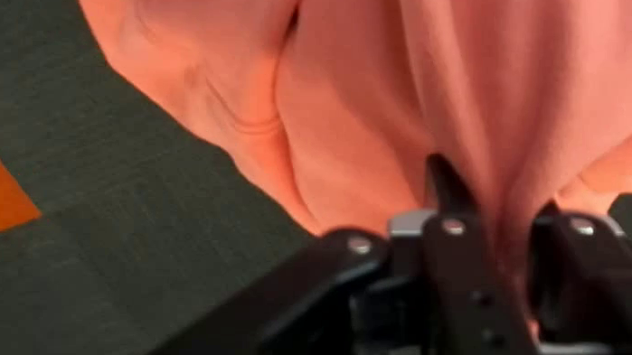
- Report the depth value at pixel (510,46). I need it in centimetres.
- 16.5 centimetres from the camera.
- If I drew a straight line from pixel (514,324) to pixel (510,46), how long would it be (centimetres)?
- approx 9.3 centimetres
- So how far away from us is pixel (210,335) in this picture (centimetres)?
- Looks like 10.0 centimetres.
